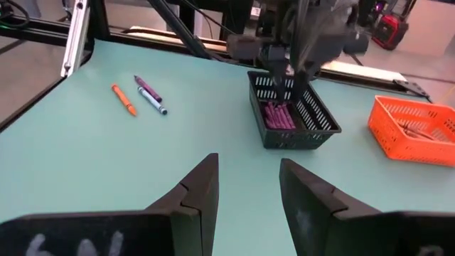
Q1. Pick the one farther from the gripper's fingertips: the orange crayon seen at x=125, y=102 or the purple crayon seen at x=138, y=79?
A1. the purple crayon

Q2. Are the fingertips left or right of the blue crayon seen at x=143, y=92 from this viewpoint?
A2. right

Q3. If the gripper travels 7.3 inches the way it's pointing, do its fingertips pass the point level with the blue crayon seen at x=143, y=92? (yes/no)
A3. no

